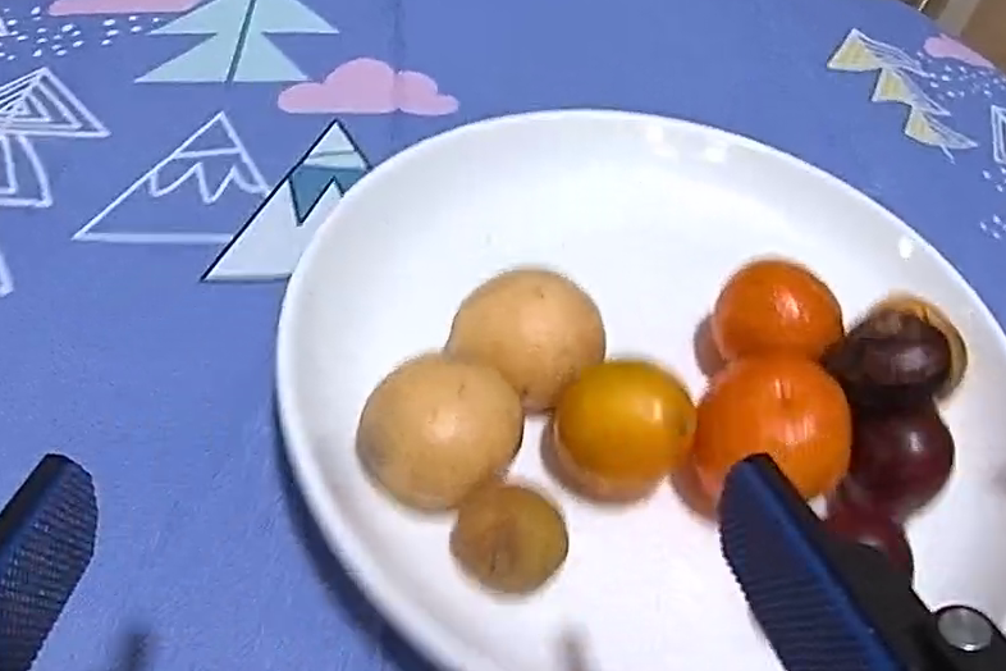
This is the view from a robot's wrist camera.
[request] 20 mm: is the smooth orange tomato located at 620,419 wider than that?
[reply] Yes.
[request] Kindly provide the distance between the plate located at 641,656 and the smooth orange tomato located at 620,419.
[reply] 63 mm.
